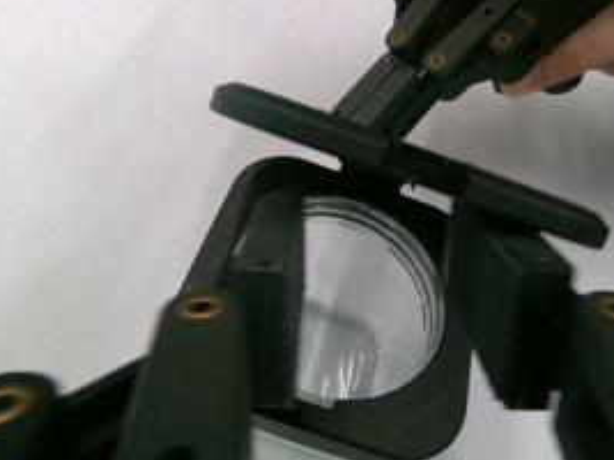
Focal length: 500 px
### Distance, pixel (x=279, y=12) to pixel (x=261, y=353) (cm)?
~29.7 cm

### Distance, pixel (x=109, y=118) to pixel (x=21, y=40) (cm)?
~7.2 cm

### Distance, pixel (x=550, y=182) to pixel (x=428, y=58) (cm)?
~16.2 cm

